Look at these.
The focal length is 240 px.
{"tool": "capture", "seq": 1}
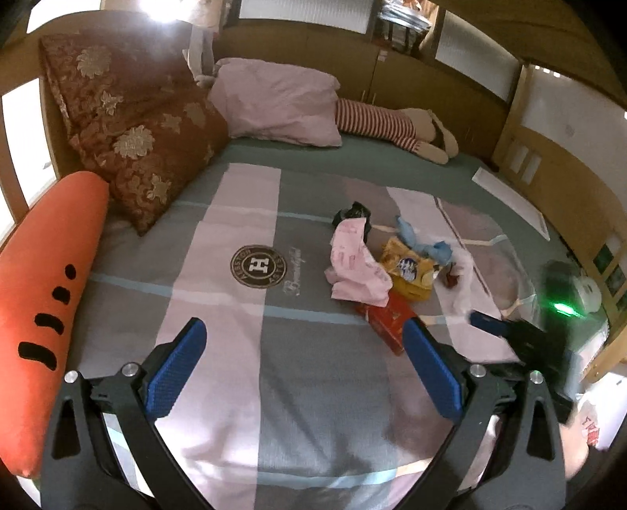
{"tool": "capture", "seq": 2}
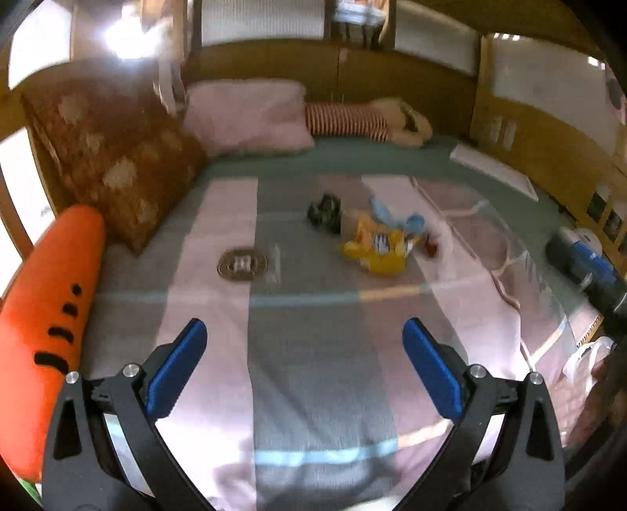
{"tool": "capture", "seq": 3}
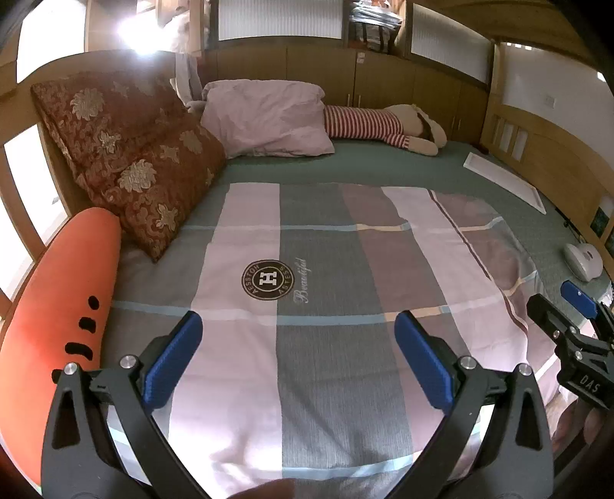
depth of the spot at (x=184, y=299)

about 32.3cm

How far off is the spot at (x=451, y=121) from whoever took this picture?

about 115.5cm

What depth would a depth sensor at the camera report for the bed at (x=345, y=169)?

about 68.6cm

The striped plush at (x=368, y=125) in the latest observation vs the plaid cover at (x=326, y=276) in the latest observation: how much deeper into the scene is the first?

about 52.7cm

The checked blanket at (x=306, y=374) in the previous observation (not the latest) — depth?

about 24.5cm

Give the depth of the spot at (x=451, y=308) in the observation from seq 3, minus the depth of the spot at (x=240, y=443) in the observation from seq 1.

14.3cm

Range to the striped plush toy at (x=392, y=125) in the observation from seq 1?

about 89.7cm

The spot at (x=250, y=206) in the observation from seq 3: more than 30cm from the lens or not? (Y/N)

Y

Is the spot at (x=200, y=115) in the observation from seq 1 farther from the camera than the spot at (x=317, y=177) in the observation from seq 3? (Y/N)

N

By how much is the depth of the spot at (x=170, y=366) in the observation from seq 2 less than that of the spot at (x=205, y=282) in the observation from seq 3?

27.8cm

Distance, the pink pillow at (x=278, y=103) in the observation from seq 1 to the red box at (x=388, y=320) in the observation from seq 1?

about 73.0cm

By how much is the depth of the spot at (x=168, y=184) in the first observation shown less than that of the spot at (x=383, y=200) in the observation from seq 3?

18.7cm

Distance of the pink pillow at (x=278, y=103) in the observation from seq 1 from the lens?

about 68.1cm

